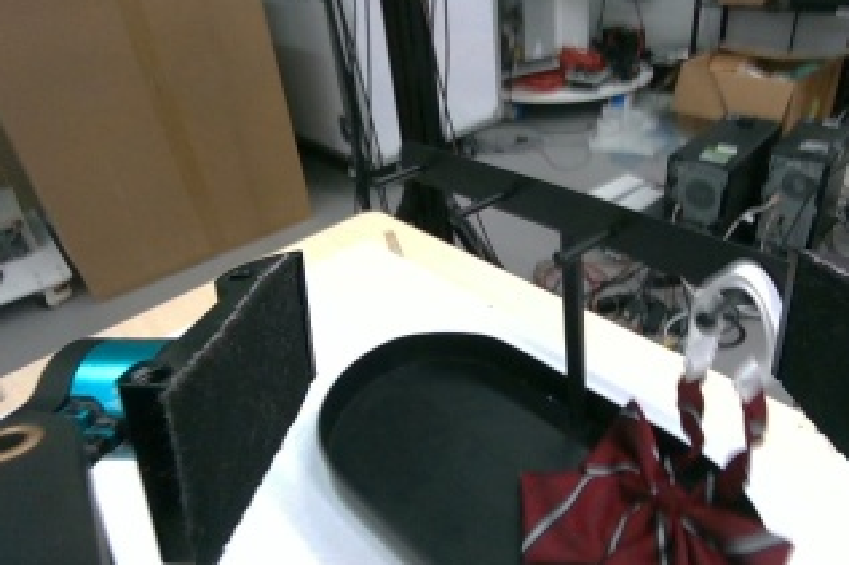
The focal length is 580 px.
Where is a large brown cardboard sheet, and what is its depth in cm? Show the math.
Position in the image: (116, 100)
Opposite edges: (11, 140), (269, 37)
Span in the image = sqrt((269 - 11)^2 + (140 - 37)^2) = 278 px
Actual span ≈ 75.1 cm
Depth = focal length * actual span / span in the image = 580 * 75.1 / 278 = 156.7 cm
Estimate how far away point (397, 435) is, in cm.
41.3
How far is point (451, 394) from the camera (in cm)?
44.3
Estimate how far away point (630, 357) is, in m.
0.47
